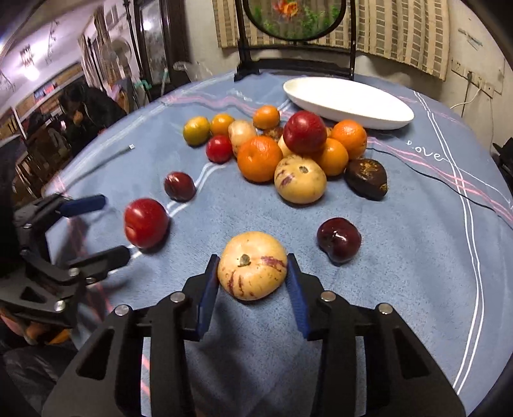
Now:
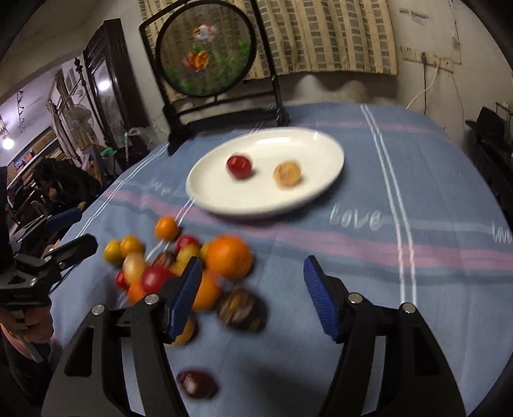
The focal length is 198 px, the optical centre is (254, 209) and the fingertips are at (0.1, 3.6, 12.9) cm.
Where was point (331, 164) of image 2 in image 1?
[403, 114]
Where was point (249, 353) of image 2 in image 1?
[380, 212]
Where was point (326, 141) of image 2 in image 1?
[397, 100]
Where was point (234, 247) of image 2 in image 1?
[360, 128]
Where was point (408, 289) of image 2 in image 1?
[465, 200]
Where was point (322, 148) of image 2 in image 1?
[393, 104]
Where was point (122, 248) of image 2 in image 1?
[215, 122]
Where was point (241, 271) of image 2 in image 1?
[363, 148]
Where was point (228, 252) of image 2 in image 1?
[356, 130]
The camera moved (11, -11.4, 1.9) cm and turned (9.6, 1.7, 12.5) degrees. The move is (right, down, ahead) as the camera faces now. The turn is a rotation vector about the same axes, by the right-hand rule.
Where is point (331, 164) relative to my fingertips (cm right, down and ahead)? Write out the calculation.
In image 1: (403, 114)
Lens distortion: too large to triangulate
Estimated depth ≈ 26.6 cm
Right of the camera ≈ 11.2 cm
Down from the camera ≈ -6.6 cm
Offset = (right, down, depth) - fingertips = (11.2, -6.6, 26.6) - (0.1, 3.6, 12.9) = (11.1, -10.2, 13.7) cm
Between the fingers? no
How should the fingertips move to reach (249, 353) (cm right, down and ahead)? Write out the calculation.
In image 1: (380, 212)
Lens distortion: too large to triangulate
Estimated depth ≈ 13.1 cm
Right of the camera ≈ -0.4 cm
Down from the camera ≈ 11.9 cm
Offset = (right, down, depth) - fingertips = (-0.4, 11.9, 13.1) - (0.1, 3.6, 12.9) = (-0.5, 8.3, 0.2) cm
Between the fingers? no
